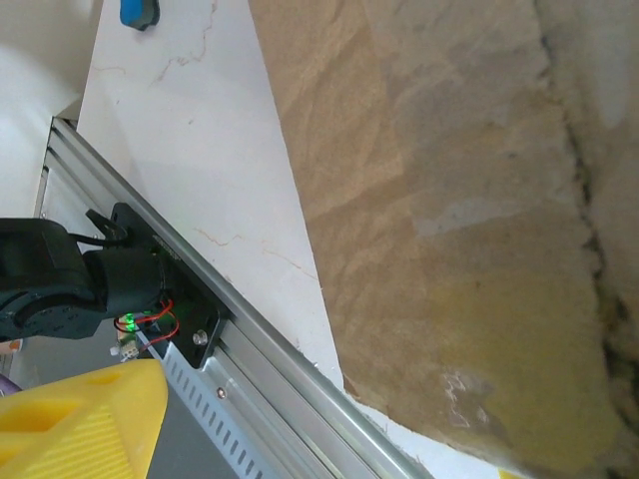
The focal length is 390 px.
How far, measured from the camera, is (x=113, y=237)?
0.410 m

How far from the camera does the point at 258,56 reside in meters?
0.301

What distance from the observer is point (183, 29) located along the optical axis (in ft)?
1.163

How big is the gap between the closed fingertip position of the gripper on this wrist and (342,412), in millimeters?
193

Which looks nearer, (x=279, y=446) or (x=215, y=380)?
(x=279, y=446)

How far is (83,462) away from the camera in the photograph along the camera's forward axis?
65 mm

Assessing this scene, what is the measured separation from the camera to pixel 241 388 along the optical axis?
328 millimetres

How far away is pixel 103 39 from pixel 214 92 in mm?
216

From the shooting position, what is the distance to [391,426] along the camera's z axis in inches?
9.66

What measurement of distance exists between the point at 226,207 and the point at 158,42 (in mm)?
189

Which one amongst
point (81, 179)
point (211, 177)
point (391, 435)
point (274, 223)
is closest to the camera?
point (391, 435)

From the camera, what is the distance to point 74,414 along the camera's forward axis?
6.8 cm

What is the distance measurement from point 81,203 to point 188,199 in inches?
8.59

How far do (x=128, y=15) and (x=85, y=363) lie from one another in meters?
0.409

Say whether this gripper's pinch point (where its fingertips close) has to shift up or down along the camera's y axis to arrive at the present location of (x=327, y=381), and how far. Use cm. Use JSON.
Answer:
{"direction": "down", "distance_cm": 6.6}

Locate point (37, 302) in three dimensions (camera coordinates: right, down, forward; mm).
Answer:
(-194, 44, 269)

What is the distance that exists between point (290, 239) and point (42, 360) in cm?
52.5

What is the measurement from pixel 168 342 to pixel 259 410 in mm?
129

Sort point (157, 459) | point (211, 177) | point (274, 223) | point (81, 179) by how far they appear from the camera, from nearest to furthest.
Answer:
point (274, 223)
point (211, 177)
point (157, 459)
point (81, 179)

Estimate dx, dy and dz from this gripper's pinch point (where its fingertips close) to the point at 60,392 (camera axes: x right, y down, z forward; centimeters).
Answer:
(-5.1, -0.4, -1.9)

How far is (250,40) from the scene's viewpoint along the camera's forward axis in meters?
0.306

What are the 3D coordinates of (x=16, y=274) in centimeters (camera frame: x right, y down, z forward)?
(-20.1, 2.4, 26.0)

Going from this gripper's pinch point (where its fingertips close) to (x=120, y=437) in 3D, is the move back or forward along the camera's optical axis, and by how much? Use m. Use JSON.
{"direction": "back", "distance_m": 0.018}

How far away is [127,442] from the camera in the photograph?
0.079 meters

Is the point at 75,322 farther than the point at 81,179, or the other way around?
the point at 81,179

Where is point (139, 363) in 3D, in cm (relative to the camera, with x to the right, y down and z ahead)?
(-4.0, 2.8, 8.7)

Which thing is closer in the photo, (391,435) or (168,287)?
(391,435)
